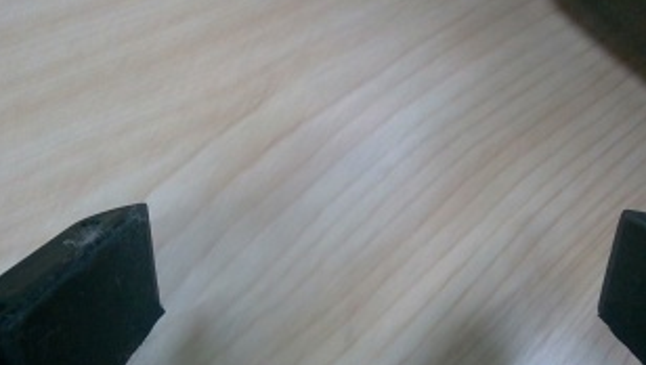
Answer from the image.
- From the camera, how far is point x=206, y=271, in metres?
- The camera is 0.115m from point x=206, y=271.
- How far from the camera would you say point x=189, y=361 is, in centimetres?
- 10.4cm or so.
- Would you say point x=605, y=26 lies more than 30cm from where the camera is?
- no
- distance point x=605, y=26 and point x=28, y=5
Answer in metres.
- Looks like 0.205m.
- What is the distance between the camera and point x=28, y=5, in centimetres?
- It's about 15.6cm away.
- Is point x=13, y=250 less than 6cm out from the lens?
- no
